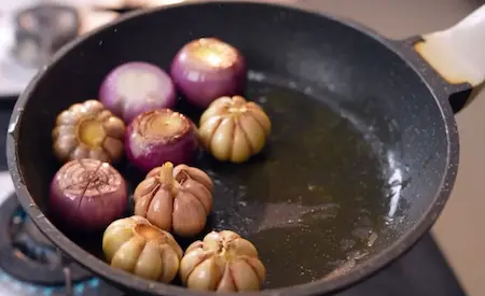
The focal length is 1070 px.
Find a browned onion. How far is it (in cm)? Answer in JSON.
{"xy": [87, 195], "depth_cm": 63.2}
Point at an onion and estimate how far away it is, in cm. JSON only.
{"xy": [137, 89], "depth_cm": 70.8}
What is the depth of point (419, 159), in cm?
70.2
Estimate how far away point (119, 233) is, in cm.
61.3
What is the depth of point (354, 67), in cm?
75.7
